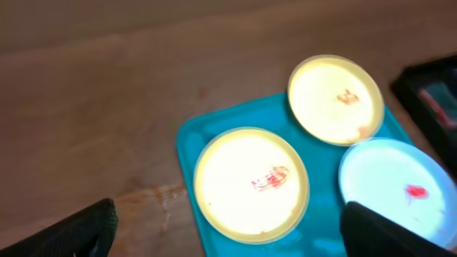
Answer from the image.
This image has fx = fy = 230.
(1) Tell me the sideways distance I'd have to cover to line up with the smeared plate at 249,181. [centimetres]
If it isn't there, say 'none'.
Solution: 3.3 cm to the right
